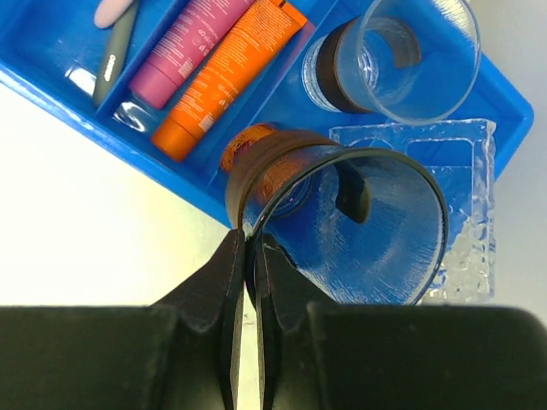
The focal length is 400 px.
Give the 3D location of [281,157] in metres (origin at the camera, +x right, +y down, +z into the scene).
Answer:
(0.003, -0.020, 0.165)

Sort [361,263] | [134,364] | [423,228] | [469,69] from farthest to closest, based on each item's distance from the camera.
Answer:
[469,69], [361,263], [423,228], [134,364]

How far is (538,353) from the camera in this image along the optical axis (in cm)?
3.3

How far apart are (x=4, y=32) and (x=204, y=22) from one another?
133 millimetres

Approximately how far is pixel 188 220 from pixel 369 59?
0.197 metres

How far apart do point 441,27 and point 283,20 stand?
0.112 metres

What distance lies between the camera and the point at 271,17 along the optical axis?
0.293m

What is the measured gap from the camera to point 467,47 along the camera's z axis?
255 millimetres

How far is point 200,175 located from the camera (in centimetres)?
30.7

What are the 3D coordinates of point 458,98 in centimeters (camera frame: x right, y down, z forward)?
(11.3, -6.5, 24.3)

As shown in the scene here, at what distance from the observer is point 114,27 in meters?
0.271

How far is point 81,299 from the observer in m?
0.315

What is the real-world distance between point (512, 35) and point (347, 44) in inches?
8.18

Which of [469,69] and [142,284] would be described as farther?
[142,284]

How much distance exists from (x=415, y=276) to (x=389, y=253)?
0.015 m

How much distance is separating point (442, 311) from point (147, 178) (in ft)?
0.984

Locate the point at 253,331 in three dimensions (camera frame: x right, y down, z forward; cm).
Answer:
(-1.9, 11.7, 36.9)

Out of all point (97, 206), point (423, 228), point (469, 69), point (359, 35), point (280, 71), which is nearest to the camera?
point (423, 228)

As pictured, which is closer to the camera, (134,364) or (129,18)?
(134,364)

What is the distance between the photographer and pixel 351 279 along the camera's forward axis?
0.184 m

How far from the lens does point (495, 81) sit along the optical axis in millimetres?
293

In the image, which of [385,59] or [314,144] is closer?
[314,144]

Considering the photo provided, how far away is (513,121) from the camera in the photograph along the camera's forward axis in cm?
30.5
